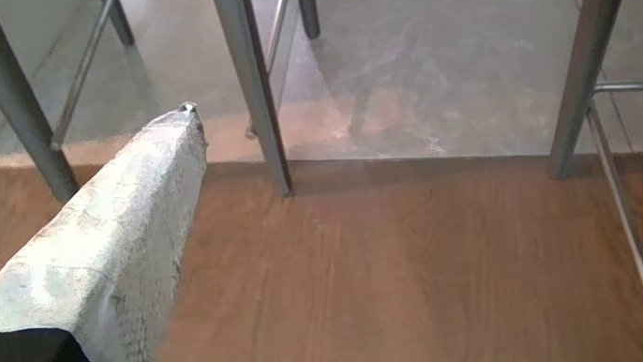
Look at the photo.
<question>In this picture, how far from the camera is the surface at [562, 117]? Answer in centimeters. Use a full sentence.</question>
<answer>Relative to the camera, the surface at [562, 117] sits at a depth of 83.5 centimeters.</answer>
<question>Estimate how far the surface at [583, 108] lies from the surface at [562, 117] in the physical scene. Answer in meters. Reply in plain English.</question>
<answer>Straight-line distance, the surface at [562, 117] to the surface at [583, 108]: 0.039 meters.</answer>
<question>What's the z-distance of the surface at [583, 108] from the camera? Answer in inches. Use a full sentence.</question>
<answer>The range from the camera to the surface at [583, 108] is 31.5 inches.</answer>
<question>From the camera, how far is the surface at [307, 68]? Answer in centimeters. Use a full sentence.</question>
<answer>From the viewpoint of this photo, the surface at [307, 68] is 116.2 centimeters away.</answer>
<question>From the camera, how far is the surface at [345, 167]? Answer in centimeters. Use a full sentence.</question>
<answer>Measured from the camera, the surface at [345, 167] is 98.3 centimeters away.</answer>
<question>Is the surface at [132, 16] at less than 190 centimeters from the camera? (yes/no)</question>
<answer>Yes.</answer>
